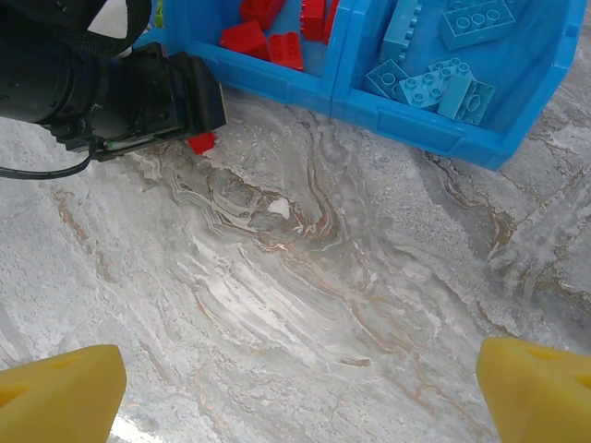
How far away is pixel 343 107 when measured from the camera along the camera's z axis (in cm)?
30.8

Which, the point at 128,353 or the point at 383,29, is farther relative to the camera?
the point at 383,29

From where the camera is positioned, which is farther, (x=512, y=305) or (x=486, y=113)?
(x=486, y=113)

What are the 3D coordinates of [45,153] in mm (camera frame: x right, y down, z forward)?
(-259, -71, 368)

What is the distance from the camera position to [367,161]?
345 mm

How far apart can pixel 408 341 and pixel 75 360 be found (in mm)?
265

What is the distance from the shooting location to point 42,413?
6.6 centimetres

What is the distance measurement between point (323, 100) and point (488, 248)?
19.4 cm

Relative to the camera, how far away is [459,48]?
0.37m

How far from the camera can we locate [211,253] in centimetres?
32.6

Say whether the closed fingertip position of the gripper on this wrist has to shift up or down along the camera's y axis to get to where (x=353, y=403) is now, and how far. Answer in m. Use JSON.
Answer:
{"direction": "down", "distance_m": 0.108}

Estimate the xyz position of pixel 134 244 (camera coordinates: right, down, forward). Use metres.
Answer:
(-0.151, 0.021, 0.333)

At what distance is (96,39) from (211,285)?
201 mm

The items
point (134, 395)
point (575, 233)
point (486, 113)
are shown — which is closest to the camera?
point (134, 395)

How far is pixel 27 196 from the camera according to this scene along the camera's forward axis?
0.35 metres

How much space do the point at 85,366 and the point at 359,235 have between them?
26.7cm

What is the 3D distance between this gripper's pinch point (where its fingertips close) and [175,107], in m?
0.21

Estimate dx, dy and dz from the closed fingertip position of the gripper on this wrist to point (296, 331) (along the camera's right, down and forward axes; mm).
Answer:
(-1, 56, 208)

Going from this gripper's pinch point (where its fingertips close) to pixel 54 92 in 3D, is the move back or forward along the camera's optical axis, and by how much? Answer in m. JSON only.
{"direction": "forward", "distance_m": 0.098}

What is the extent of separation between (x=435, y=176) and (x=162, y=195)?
10.25 inches

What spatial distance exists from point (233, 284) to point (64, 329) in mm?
153

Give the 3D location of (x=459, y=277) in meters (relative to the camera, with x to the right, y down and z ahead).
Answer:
(0.139, 0.047, 0.307)

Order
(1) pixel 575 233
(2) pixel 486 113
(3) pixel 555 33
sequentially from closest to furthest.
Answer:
1. (3) pixel 555 33
2. (1) pixel 575 233
3. (2) pixel 486 113

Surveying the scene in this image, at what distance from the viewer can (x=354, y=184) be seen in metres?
0.34

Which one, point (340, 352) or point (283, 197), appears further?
point (283, 197)

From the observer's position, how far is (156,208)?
343 mm

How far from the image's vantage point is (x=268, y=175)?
0.35 meters
